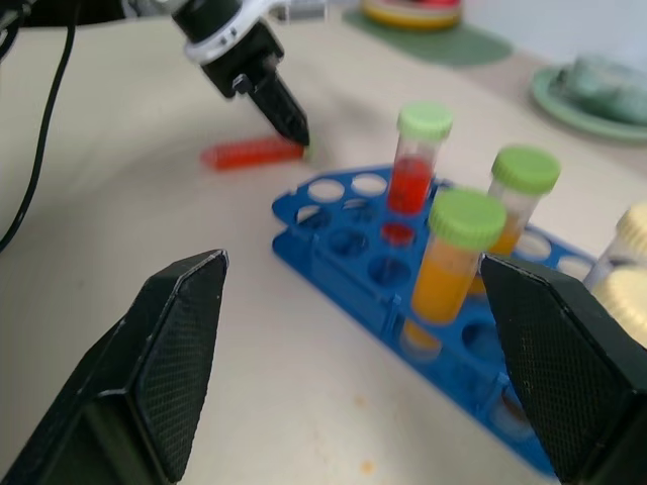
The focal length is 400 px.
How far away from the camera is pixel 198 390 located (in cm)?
7.8

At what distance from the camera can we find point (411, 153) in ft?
0.875

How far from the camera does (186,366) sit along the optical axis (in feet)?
0.236

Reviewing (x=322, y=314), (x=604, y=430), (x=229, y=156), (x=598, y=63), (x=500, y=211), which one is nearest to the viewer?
(x=604, y=430)

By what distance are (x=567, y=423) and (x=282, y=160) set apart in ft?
1.206

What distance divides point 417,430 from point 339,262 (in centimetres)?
11.2

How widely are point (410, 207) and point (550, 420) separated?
24.1 cm

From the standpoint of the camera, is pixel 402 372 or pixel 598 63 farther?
pixel 598 63

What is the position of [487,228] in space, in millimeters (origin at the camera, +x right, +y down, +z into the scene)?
(79, -6, 186)

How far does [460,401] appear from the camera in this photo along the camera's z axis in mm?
242

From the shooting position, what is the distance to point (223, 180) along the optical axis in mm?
387

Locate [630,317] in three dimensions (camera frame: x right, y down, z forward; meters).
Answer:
(0.123, 0.030, 0.155)

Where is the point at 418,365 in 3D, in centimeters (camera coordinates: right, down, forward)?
(6.5, 8.1, 25.7)

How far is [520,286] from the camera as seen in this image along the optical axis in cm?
8.1

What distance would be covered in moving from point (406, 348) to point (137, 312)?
22.2 cm

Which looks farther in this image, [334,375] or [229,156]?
[229,156]

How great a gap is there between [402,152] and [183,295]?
225 millimetres

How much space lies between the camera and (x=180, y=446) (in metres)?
0.069

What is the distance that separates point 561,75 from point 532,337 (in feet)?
1.834

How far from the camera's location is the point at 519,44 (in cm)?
66.5

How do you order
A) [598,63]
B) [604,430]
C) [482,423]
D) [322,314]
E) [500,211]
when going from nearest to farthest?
[604,430], [500,211], [482,423], [322,314], [598,63]

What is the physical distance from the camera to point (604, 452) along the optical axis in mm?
60

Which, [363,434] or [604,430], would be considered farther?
[363,434]
